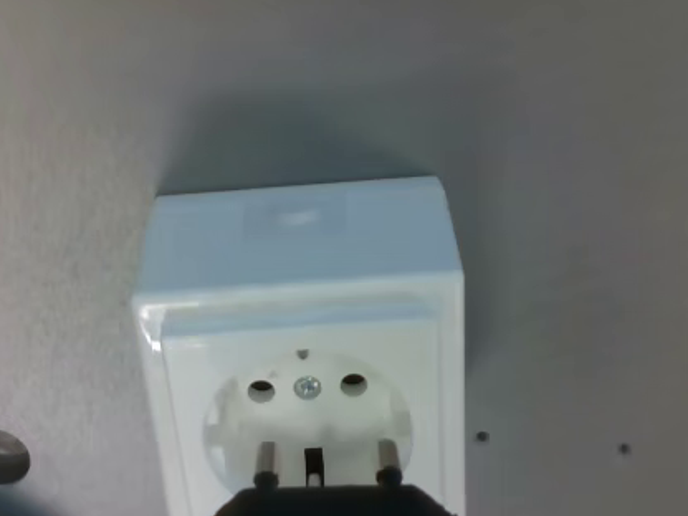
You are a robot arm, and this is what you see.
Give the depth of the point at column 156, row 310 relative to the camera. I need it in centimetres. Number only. 19.0
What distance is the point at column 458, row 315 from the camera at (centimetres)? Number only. 19.7
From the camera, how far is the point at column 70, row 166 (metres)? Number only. 0.224
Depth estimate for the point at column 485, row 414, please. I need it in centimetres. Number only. 25.9
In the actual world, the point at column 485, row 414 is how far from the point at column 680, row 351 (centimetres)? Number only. 5.0
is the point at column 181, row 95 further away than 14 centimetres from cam yep
